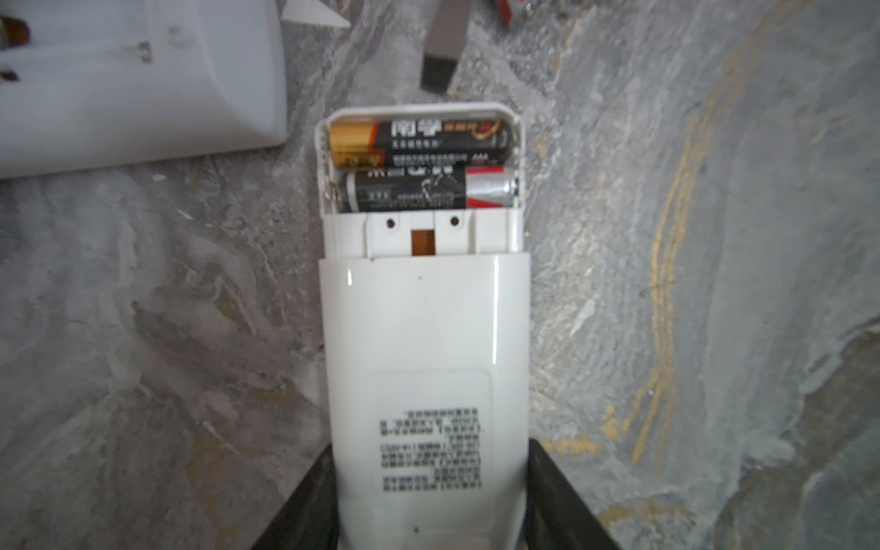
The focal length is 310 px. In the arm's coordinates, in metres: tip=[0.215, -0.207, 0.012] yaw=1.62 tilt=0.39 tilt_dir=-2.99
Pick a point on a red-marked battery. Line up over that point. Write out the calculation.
Red-marked battery: at (420, 188)
Going straight down, the gripper lands at: (427, 462)
Offset right in the picture ≈ -0.001 m
Offset up in the picture ≈ 0.073 m
Picture right, in the arm's axes = (cos(yaw), sin(yaw)) = (cos(1.62), sin(1.62)) = (-0.049, 0.999)
Picture up, in the arm's axes = (-sin(yaw), cos(yaw)) = (-0.999, -0.049)
Move = offset right × picture right + offset up × picture up = -0.001 × (-0.049, 0.999) + 0.073 × (-0.999, -0.049) = (-0.073, -0.005) m
Goal = tip + move = (0.215, -0.207) + (-0.073, -0.005) = (0.142, -0.212) m
Distance to move = √((-0.073)² + (-0.005)²) = 0.073 m
Lined up before moving (within 0.02 m)? 0.073 ≥ 0.02, so no
